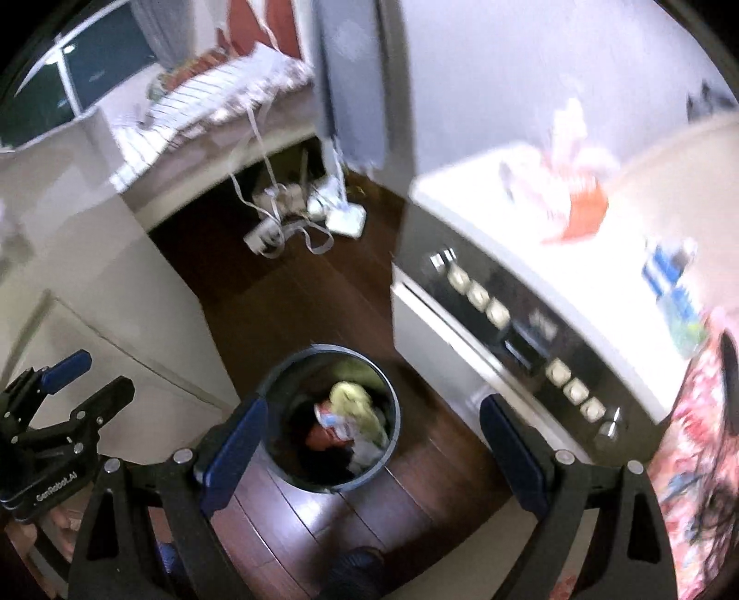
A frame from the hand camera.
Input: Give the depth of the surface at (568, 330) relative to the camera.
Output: about 247 mm
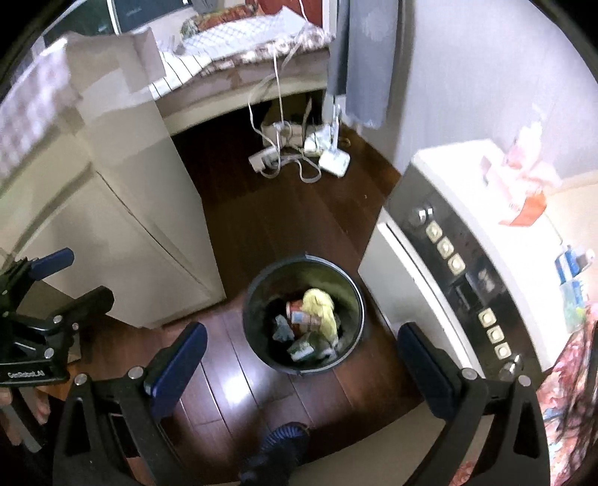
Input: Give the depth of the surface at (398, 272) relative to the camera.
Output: about 439 mm
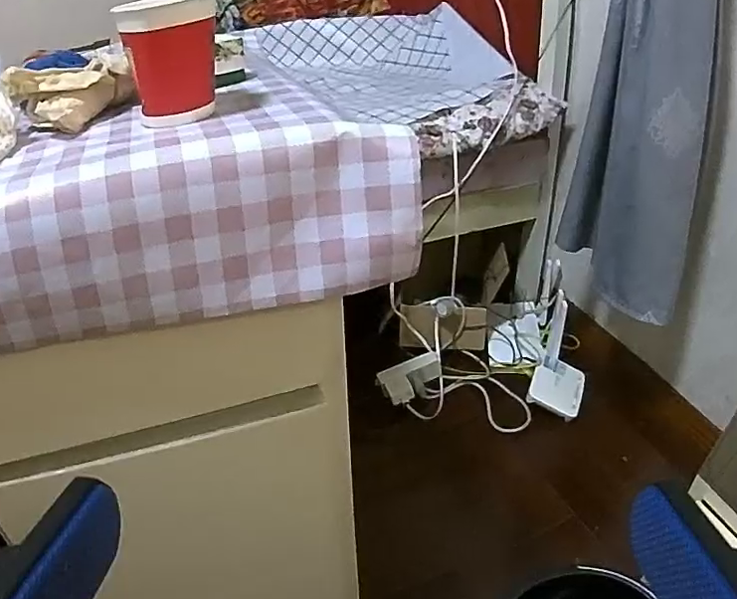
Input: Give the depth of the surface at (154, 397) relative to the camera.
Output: about 379 mm
